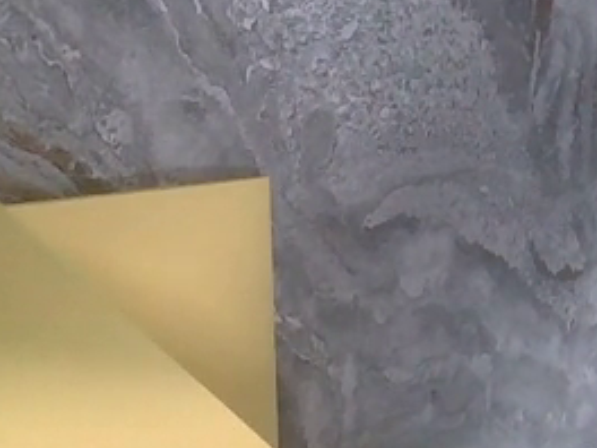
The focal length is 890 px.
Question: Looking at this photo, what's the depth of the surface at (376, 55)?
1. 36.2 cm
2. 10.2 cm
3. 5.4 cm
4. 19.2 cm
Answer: 4

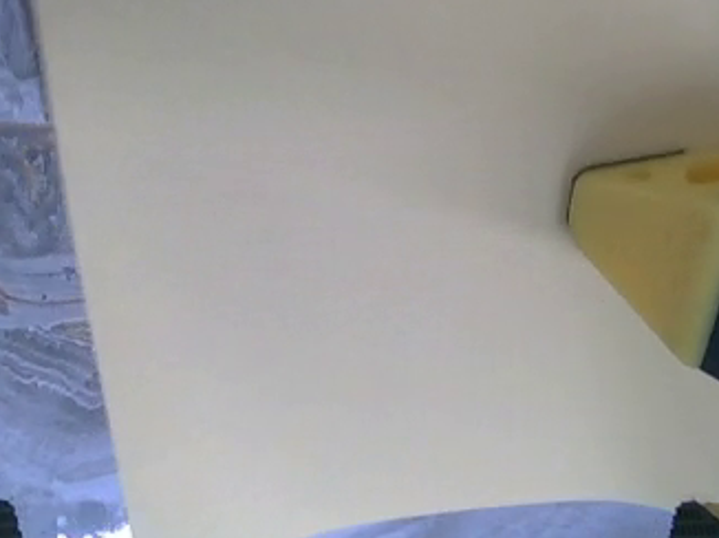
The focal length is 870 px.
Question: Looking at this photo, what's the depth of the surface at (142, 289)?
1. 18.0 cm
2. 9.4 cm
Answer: 1

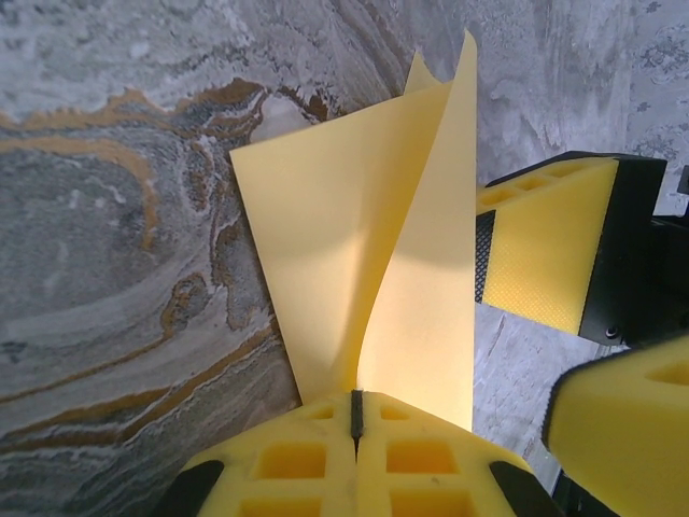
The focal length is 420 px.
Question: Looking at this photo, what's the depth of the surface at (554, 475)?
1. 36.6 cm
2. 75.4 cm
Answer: 1

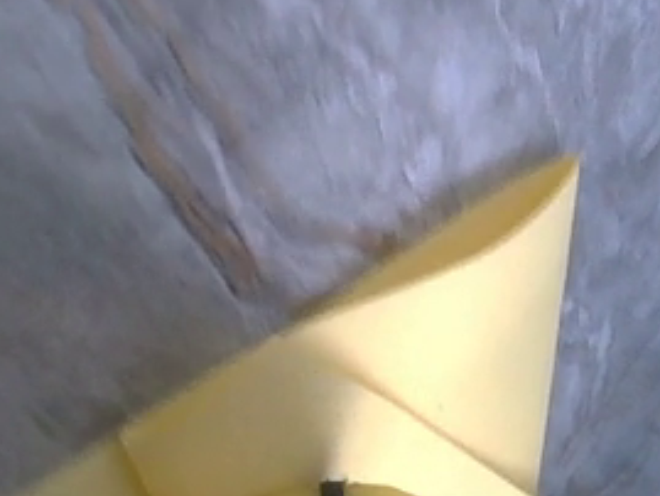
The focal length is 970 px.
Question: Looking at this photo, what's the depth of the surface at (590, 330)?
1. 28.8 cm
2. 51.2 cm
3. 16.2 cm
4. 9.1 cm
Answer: 3

